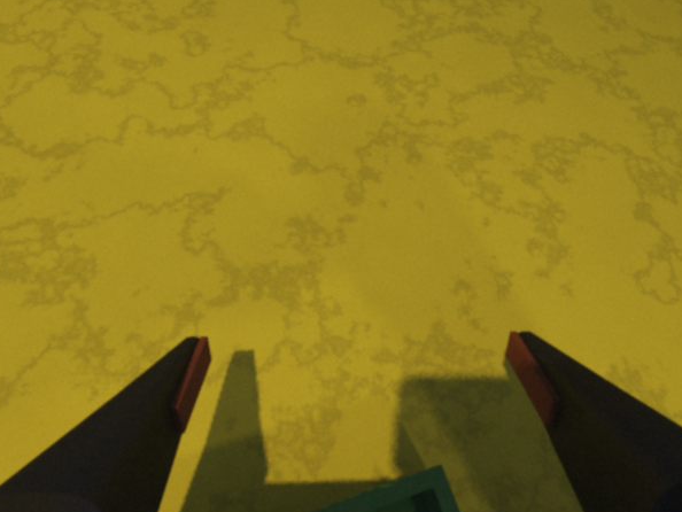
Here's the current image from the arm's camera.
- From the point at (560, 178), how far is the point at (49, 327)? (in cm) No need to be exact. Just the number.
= 28
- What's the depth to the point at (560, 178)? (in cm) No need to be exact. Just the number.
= 26
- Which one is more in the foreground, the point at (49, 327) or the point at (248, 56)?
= point at (49, 327)
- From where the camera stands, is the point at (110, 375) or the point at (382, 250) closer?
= point at (110, 375)
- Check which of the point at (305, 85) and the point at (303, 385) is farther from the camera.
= point at (305, 85)
